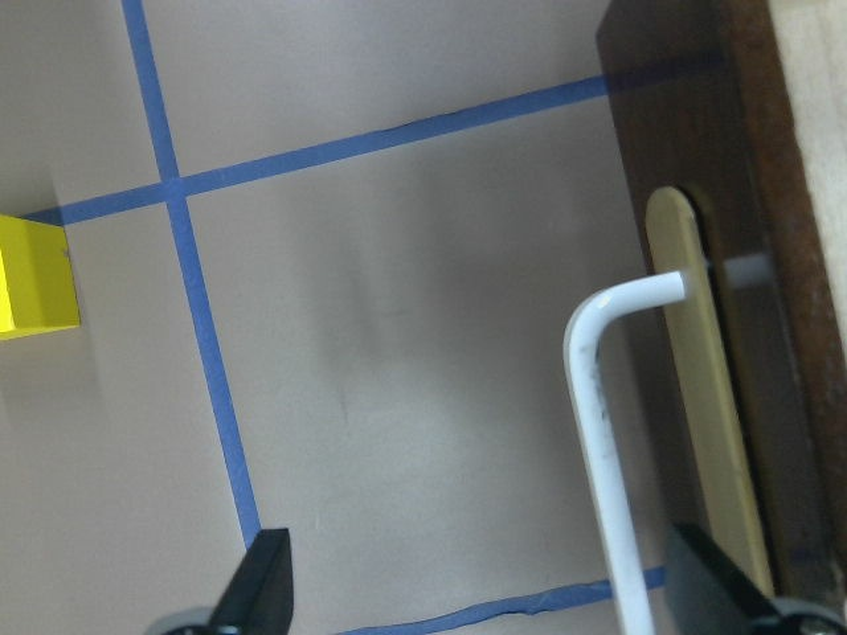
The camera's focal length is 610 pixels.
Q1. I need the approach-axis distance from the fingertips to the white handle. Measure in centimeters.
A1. 2.9 cm.

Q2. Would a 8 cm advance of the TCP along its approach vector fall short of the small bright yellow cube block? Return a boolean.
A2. True

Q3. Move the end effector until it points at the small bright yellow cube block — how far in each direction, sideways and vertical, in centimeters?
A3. Left 19.3 cm; up 6.2 cm.

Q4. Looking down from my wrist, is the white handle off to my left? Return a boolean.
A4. False

